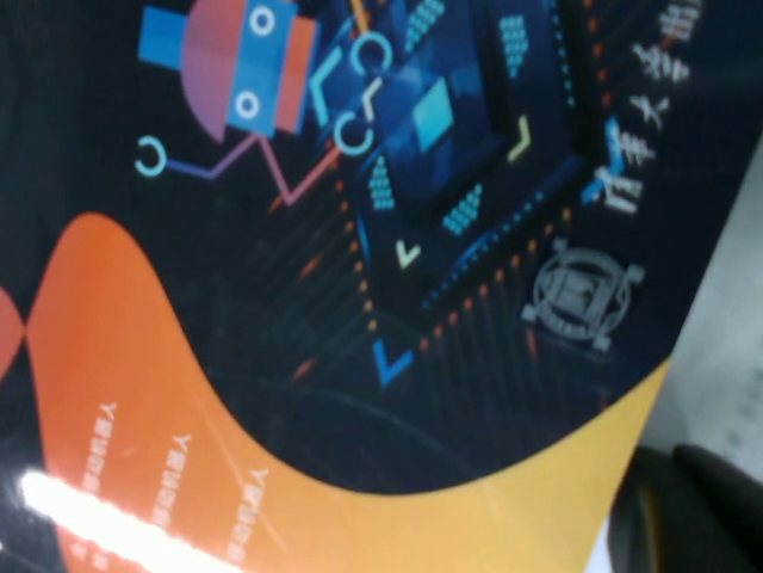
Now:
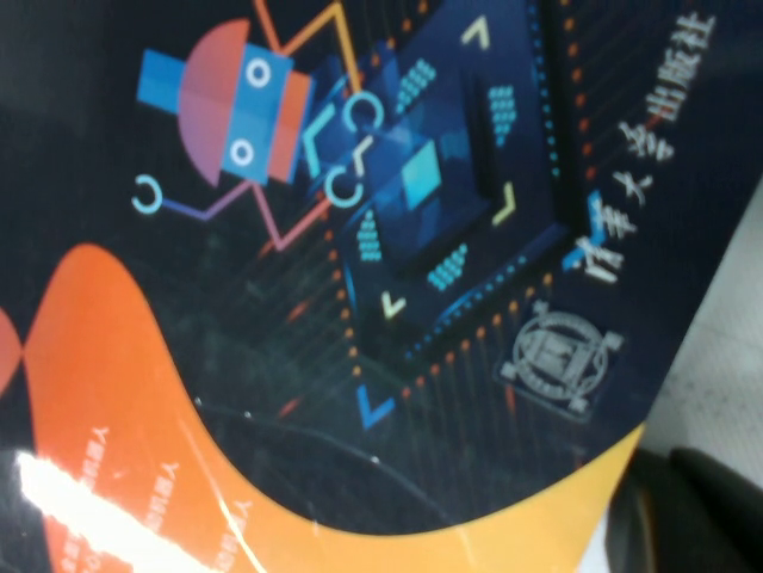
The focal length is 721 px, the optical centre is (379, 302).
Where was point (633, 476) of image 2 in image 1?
on the gripper
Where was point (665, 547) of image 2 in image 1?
on the gripper
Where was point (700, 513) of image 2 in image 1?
on the gripper
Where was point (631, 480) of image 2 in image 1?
on the gripper
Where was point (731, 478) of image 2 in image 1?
on the gripper
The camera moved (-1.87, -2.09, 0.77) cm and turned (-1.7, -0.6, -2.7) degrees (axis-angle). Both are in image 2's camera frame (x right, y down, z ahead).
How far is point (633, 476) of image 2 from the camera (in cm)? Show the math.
Same point in image 1: it moves with the camera, so can't triangulate
Depth ~ 10.8 cm
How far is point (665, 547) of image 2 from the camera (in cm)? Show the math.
Same point in image 1: it moves with the camera, so can't triangulate
Depth ~ 8.6 cm
